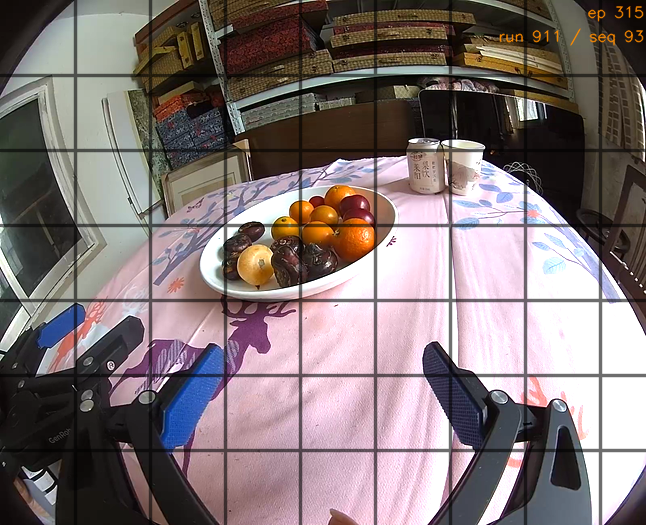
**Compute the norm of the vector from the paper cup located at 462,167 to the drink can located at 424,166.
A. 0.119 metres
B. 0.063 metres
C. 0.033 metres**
B.

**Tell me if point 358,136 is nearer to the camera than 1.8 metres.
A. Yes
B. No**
A.

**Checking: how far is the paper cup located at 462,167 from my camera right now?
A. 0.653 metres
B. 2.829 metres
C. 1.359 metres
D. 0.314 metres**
D.

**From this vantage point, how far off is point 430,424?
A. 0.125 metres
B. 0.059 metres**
A.

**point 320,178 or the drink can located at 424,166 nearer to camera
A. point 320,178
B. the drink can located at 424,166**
B.

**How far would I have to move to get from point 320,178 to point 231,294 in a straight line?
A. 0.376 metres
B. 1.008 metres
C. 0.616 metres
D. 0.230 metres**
A.

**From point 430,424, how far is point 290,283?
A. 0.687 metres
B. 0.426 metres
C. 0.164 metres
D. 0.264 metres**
C.

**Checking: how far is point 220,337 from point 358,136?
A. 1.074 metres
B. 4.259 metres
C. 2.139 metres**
A.

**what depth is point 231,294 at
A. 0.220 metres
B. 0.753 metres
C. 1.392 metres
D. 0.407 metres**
A.

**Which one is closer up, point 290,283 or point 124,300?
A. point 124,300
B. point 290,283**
B.

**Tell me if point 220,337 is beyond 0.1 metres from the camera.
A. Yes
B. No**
A.

